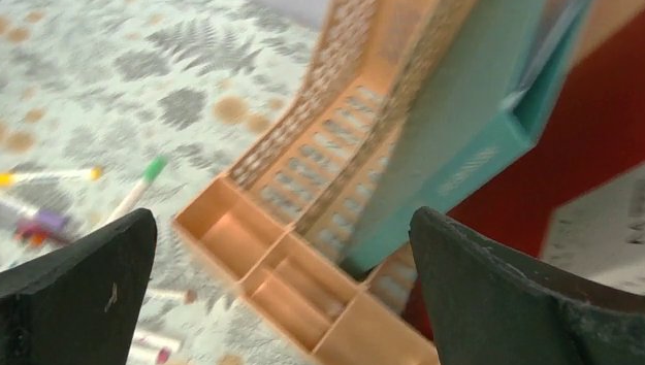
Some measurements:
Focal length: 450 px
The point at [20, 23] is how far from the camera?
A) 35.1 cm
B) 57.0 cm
B

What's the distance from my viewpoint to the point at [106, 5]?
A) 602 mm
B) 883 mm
A

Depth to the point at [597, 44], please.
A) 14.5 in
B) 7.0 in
A

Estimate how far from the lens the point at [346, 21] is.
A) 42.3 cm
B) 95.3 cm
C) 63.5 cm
A

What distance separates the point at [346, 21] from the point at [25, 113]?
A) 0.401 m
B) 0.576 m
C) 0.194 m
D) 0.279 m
A

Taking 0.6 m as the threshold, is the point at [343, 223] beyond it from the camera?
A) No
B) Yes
A

